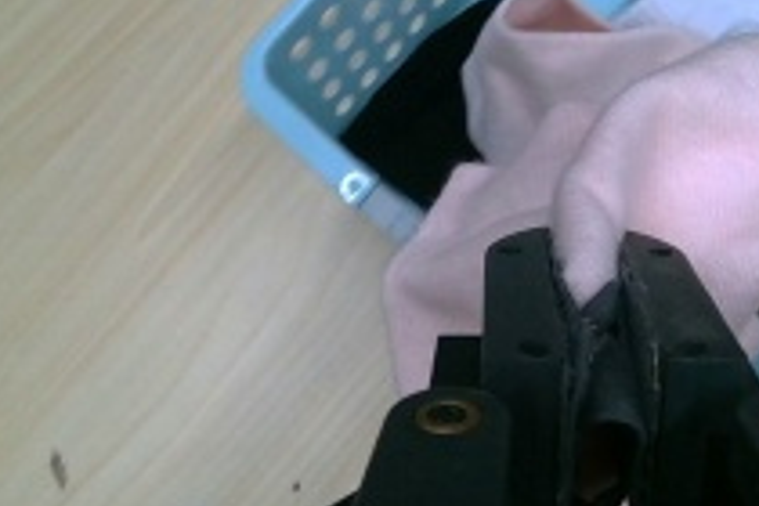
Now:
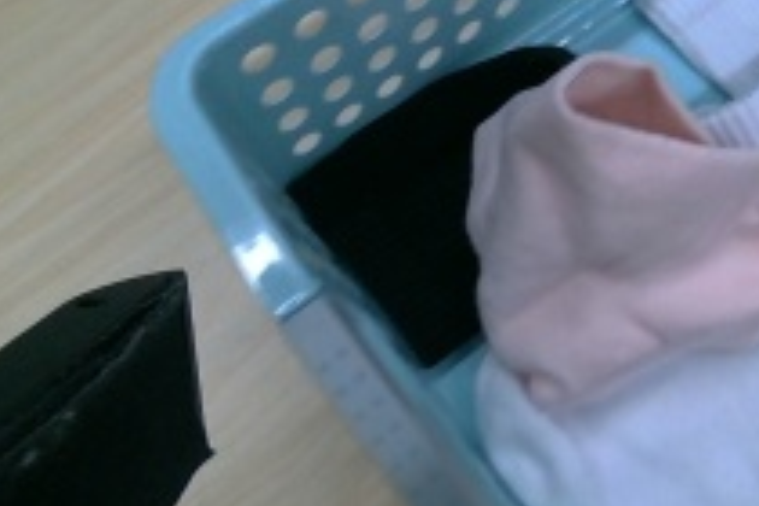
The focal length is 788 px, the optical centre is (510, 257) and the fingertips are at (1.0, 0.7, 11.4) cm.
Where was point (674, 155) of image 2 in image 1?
[588, 44]
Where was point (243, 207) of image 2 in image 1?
[322, 148]
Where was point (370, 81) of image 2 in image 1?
[378, 50]
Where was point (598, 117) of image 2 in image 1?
[530, 30]
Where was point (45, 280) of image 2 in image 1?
[183, 249]
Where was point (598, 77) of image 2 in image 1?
[524, 3]
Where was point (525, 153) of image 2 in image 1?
[491, 67]
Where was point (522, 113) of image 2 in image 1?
[481, 40]
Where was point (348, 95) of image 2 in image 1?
[365, 63]
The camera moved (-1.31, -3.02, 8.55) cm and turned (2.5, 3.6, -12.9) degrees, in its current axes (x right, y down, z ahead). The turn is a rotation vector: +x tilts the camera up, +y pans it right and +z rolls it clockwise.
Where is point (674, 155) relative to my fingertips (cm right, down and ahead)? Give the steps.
Same point in image 1: (588, 44)
Lens distortion: small
With the camera's turn undone = (588, 44) rotated by (-2.5, -3.6, 12.9) degrees = (579, 98)
Disparity in x = 579 - 674 = -95 px
Pixels from centre = 579 - 510 = 69 px
Depth = (focal length * move right - pixels from centre * move ahead) / disparity = (788 * (-1.31) - 69 * 8.55) / (-95) = (-1032.28 - 589.95) / (-95) = -1622.23 / (-95) = 17.1 cm
Right of the camera = (x - centre x) * depth / focal length = (674 - 510) * 17.1 / 788 = 3.6 cm
Down from the camera = (y - centre y) * depth / focal length = (155 - 257) * 17.1 / 788 = -2.2 cm
From the fingertips = (right, down, depth) - fingertips = (3.6, -2.2, 17.1) - (1.0, 0.7, 11.4) = (2.6, -2.9, 5.7) cm
Between the fingers? no
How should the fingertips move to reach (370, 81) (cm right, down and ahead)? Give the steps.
Same point in image 1: (378, 50)
Lens distortion: small
With the camera's turn undone = (378, 50) rotated by (-2.5, -3.6, 12.9) degrees = (375, 54)
Disparity in y = 54 - 81 = -27 px
Pixels from centre = 54 - 257 = -203 px
Depth = (focal length * move down - pixels from centre * move ahead) / disparity = (788 * (-3.02) - (-203) * 8.55) / (-27) = (-2379.76 - (-1735.65)) / (-27) = -644.11 / (-27) = 23.9 cm
Right of the camera = (x - centre x) * depth / focal length = (370 - 510) * 23.9 / 788 = -4.2 cm
Down from the camera = (y - centre y) * depth / focal length = (81 - 257) * 23.9 / 788 = -5.3 cm
From the fingertips = (right, down, depth) - fingertips = (-4.2, -5.3, 23.9) - (1.0, 0.7, 11.4) = (-5.2, -6.0, 12.5) cm
Between the fingers? no
